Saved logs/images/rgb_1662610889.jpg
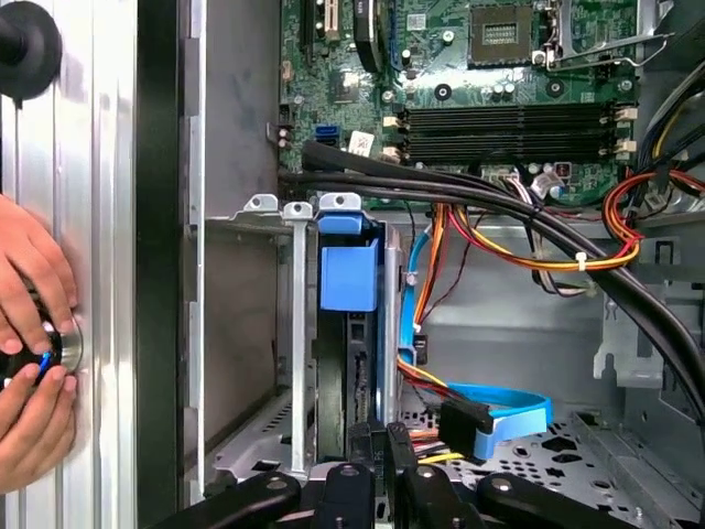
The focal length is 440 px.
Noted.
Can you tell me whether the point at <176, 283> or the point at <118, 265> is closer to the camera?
the point at <176, 283>
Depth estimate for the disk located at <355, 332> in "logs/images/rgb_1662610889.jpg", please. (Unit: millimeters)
186 mm
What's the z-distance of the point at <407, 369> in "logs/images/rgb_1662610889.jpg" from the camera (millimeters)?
232 mm
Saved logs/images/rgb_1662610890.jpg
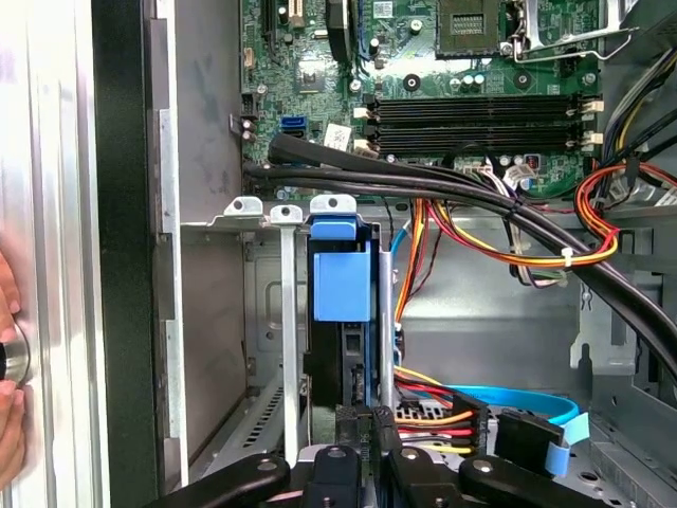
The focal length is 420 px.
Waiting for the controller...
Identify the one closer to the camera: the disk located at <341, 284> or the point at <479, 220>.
the disk located at <341, 284>
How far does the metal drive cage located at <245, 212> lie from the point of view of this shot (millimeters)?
157 mm
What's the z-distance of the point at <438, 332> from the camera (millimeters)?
312 mm
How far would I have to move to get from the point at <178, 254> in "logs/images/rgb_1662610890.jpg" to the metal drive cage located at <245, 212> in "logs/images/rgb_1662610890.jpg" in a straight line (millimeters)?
29 mm
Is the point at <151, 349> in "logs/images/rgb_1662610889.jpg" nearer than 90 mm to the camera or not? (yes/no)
no
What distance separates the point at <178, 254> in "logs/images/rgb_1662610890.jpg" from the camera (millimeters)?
153 mm
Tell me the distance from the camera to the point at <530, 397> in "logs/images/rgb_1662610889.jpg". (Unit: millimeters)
199 mm
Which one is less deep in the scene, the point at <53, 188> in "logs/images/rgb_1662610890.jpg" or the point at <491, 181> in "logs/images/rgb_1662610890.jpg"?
the point at <491, 181> in "logs/images/rgb_1662610890.jpg"
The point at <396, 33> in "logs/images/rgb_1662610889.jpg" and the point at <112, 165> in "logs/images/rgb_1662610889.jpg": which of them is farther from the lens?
the point at <112, 165> in "logs/images/rgb_1662610889.jpg"
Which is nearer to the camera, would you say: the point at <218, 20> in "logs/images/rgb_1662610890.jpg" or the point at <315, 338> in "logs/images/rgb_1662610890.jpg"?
the point at <315, 338> in "logs/images/rgb_1662610890.jpg"
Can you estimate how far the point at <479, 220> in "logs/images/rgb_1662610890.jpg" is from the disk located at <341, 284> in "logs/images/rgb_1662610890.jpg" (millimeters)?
185 mm
